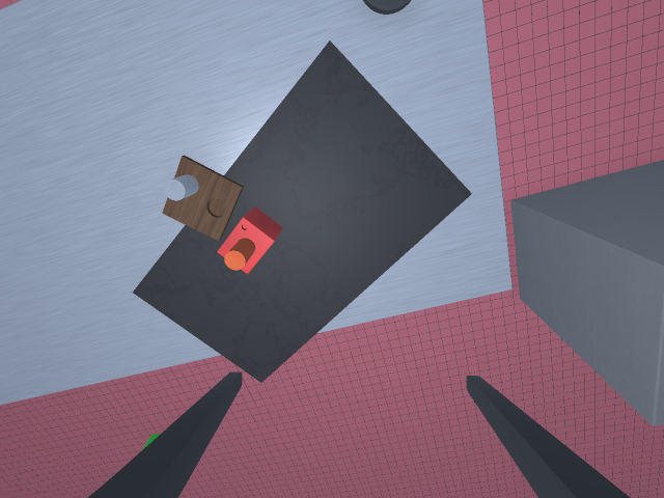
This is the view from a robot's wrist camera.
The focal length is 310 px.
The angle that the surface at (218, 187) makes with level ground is 0 degrees.
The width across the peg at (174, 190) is 0.035 meters.
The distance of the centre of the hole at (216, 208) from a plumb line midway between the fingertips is 0.235 meters.
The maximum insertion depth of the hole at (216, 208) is 0.009 meters.
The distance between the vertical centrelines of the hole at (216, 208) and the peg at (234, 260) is 0.084 meters.
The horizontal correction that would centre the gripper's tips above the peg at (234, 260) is 0.184 meters.
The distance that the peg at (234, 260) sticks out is 0.057 meters.
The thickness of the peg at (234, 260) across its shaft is 0.032 meters.
